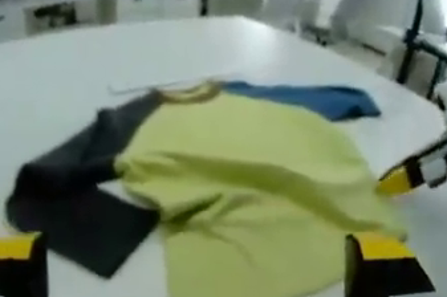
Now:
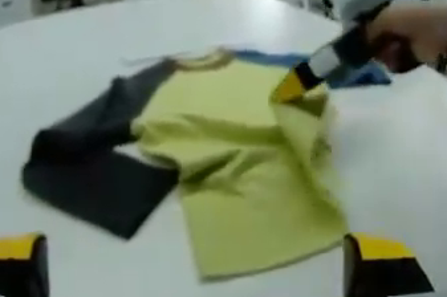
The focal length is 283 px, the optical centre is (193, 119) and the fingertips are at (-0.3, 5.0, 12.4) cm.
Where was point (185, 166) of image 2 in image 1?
[167, 207]
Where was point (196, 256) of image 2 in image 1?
out of view
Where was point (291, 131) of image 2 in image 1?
[276, 173]
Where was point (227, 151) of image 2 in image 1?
[210, 193]
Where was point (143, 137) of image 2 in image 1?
[127, 175]
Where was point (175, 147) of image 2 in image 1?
[158, 187]
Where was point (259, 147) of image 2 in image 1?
[243, 189]
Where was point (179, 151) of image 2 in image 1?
[162, 192]
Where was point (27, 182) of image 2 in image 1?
[10, 215]
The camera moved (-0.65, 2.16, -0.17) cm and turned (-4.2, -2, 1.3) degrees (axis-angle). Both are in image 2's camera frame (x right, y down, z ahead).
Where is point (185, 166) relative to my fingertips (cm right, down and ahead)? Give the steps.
In image 1: (167, 207)
Lens distortion: too large to triangulate
Depth by eye ≈ 25.9 cm
Right of the camera = (x − centre x) × depth ÷ focal length = (185 − 193) × 25.9 ÷ 283 = -0.7 cm
Down from the camera = (y − centre y) × depth ÷ focal length = (166 − 119) × 25.9 ÷ 283 = 4.3 cm
From the fingertips = (right, down, depth) − fingertips = (-0.7, 4.3, 25.9) − (-0.3, 5.0, 12.4) = (-0.4, -0.7, 13.5) cm
If I closed now, would that point be between the fingertips? no
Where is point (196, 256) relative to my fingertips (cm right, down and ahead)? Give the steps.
In image 1: out of view, so can't triangulate
Depth by eye ≈ 20.5 cm
Right of the camera ≈ 0.2 cm
Down from the camera ≈ 10.8 cm
From the fingertips = (right, down, depth) − fingertips = (0.2, 10.8, 20.5) − (-0.3, 5.0, 12.4) = (0.5, 5.8, 8.1) cm
If I closed now, would that point be between the fingertips? no
